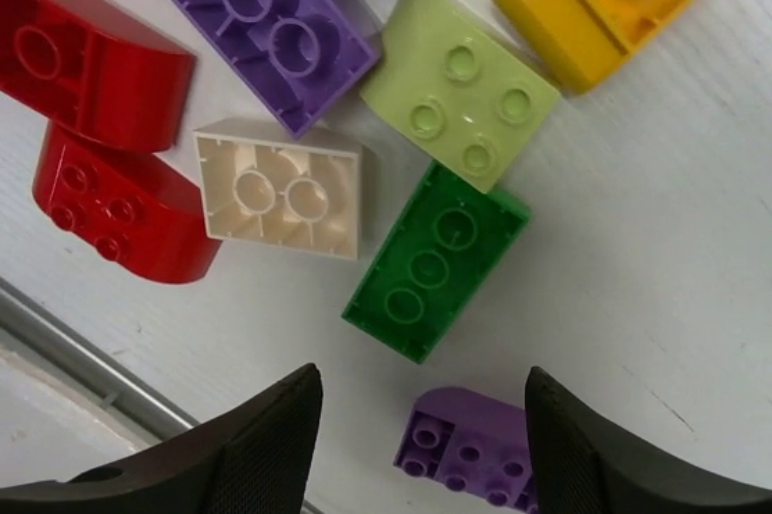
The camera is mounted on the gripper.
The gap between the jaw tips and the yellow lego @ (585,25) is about 4 inches.
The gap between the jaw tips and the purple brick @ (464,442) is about 2 inches.
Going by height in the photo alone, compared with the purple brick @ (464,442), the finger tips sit higher.
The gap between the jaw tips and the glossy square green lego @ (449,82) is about 3 inches.
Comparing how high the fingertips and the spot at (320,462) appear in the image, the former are higher.
